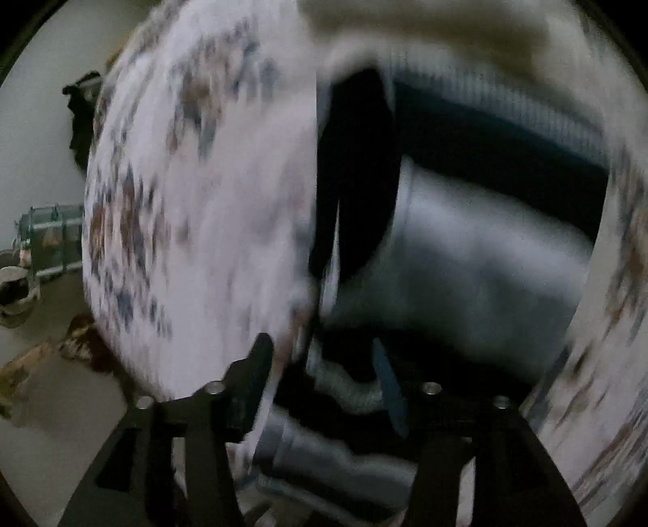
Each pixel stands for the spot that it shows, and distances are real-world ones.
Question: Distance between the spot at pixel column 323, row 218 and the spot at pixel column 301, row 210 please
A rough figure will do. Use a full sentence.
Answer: Between the spot at pixel column 323, row 218 and the spot at pixel column 301, row 210, the distance is 0.02 m.

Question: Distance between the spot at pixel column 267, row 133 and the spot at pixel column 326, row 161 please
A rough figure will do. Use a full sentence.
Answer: Between the spot at pixel column 267, row 133 and the spot at pixel column 326, row 161, the distance is 0.07 m.

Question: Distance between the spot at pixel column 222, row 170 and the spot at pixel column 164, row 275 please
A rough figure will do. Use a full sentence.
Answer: Between the spot at pixel column 222, row 170 and the spot at pixel column 164, row 275, the distance is 0.15 m.

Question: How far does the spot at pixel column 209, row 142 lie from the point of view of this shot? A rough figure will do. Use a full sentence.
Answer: The spot at pixel column 209, row 142 lies at roughly 0.21 m from the camera.

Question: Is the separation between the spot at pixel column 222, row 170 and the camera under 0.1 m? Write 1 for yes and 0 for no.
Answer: 0

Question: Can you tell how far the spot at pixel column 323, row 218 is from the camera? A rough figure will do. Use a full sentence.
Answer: The spot at pixel column 323, row 218 is at a depth of 0.18 m.

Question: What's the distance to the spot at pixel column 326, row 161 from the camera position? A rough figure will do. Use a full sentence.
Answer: The spot at pixel column 326, row 161 is at a depth of 0.17 m.

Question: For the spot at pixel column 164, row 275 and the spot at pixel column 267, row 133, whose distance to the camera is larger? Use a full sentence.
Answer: As for the spot at pixel column 164, row 275 and the spot at pixel column 267, row 133, the farther away is the spot at pixel column 164, row 275.

